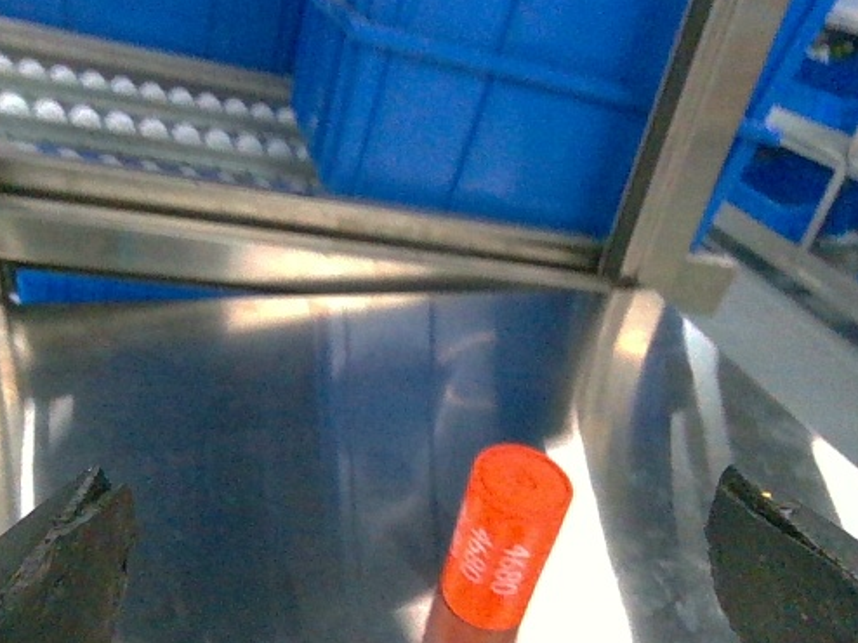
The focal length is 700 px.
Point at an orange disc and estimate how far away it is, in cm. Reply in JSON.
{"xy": [520, 492], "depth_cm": 31.6}
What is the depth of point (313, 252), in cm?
61.4
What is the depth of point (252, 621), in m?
0.34
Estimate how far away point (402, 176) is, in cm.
69.7
